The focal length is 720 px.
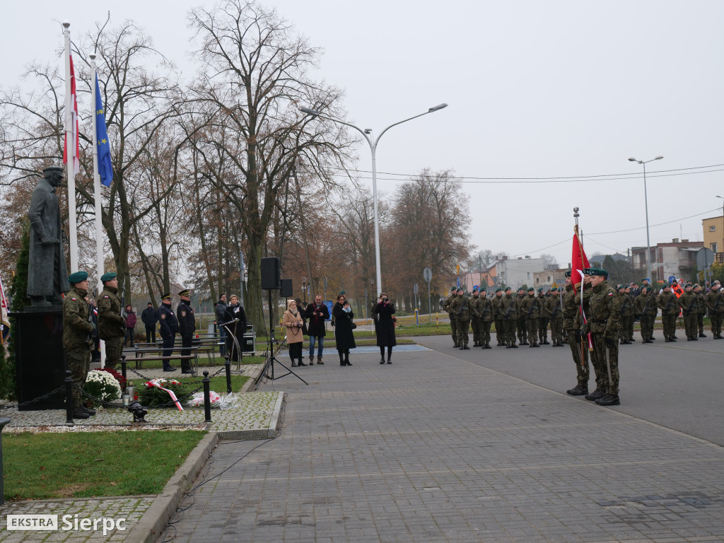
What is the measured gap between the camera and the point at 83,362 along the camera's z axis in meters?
10.9

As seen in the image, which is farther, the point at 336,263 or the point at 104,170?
the point at 336,263

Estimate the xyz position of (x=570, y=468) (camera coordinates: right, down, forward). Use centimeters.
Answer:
(205, 194, 708)

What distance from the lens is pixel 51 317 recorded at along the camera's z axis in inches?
450

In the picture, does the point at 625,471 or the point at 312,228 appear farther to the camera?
the point at 312,228

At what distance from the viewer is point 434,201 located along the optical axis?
67000 millimetres

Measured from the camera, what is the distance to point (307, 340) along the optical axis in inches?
1403

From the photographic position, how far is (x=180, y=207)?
32156 millimetres

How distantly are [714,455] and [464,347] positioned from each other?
59.0 feet

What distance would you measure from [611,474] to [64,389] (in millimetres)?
8169

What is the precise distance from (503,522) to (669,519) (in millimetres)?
1222

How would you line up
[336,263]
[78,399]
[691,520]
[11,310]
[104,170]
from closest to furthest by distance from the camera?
[691,520] → [78,399] → [11,310] → [104,170] → [336,263]

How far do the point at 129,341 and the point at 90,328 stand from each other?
911 inches

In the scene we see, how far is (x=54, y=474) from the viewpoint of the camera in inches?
265

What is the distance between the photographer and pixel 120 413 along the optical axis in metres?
11.2

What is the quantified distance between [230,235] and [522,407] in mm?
32382

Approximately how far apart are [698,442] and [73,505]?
257 inches

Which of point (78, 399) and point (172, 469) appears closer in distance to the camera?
point (172, 469)

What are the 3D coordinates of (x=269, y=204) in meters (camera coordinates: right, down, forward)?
(-4.25, -3.06, 32.91)

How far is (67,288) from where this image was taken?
12.1 m

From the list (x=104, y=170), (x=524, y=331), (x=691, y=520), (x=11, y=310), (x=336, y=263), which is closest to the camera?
(x=691, y=520)

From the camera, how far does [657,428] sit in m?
9.10

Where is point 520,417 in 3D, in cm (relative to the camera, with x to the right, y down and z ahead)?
(227, 209, 1028)
